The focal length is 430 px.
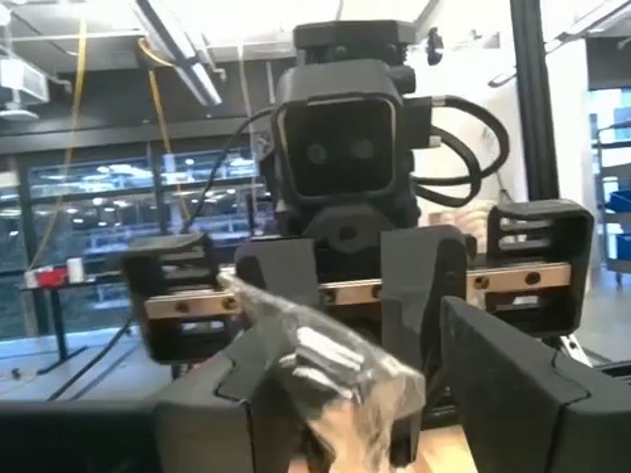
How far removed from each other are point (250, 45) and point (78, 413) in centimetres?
461.4

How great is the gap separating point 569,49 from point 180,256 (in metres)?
5.16

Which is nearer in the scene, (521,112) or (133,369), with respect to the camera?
(521,112)

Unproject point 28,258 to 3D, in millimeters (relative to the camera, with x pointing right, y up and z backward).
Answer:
(-2906, -221, -4465)

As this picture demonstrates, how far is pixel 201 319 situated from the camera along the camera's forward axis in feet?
0.60

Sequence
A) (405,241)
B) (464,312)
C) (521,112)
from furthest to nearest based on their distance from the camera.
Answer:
1. (521,112)
2. (405,241)
3. (464,312)

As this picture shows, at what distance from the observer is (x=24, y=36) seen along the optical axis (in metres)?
3.95

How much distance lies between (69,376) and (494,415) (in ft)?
13.59

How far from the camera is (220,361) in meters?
0.07

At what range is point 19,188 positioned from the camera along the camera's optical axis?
14.638 feet

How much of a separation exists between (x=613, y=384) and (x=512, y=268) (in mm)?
110

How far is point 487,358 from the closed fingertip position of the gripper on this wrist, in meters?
0.04

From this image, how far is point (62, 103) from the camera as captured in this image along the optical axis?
446.5 cm

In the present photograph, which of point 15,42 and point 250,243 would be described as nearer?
point 250,243

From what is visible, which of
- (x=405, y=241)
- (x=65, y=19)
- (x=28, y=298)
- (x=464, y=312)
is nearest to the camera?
(x=464, y=312)

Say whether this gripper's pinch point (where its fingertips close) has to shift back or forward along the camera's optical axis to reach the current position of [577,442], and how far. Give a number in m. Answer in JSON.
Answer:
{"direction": "back", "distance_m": 0.056}

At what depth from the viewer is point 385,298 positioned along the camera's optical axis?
0.14m

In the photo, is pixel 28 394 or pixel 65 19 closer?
pixel 28 394

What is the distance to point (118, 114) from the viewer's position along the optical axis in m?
4.47

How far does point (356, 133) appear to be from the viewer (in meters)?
0.17

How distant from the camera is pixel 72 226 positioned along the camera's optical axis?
447.1cm

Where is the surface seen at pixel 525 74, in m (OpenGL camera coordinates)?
(0.300, 0.232, -0.589)

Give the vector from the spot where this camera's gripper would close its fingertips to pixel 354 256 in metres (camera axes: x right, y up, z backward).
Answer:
(-0.001, 0.012, -0.067)

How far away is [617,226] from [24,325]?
6267 millimetres

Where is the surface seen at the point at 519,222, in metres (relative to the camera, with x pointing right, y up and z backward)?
(0.082, 0.006, -0.165)

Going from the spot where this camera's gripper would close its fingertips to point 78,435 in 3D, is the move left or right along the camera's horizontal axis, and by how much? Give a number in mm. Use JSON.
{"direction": "left", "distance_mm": 36}

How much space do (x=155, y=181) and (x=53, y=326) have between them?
70.72 inches
